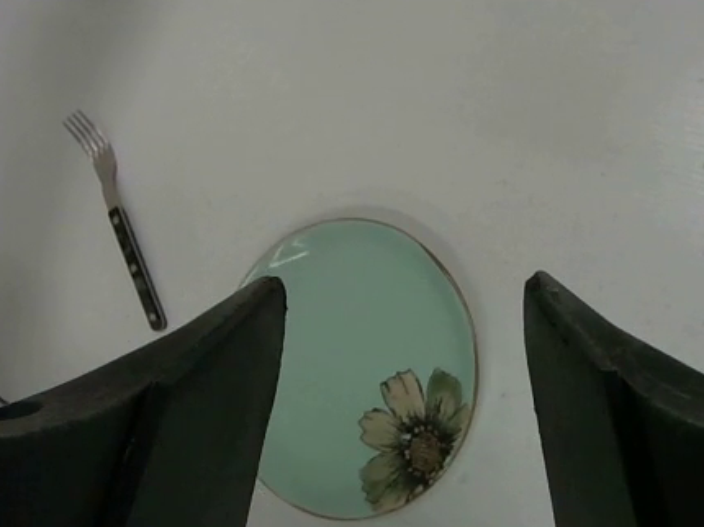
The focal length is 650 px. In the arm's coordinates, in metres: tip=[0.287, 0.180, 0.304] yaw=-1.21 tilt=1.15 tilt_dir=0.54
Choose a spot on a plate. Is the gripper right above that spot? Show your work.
Plate: pixel (377, 390)
Spot straight below the gripper: (590, 332)
Gap right in the image: about -0.143 m
Gap up in the image: about -0.035 m
Image right, in the arm's axes = (cos(yaw), sin(yaw)) = (cos(-1.21), sin(-1.21)) = (0.353, -0.936)
Image up, in the arm's axes = (-sin(yaw), cos(yaw)) = (0.936, 0.353)
Move = gap right * image right + gap up * image up = -0.143 * (0.353, -0.936) + (-0.035) * (0.936, 0.353) = (-0.083, 0.121) m
New position = tip + move = (0.287, 0.180) + (-0.083, 0.121) = (0.204, 0.301) m
Length of the move = sqrt((-0.083)^2 + 0.121^2) = 0.147 m
Lined up (within 0.02 m)? 0.147 >= 0.02, so no
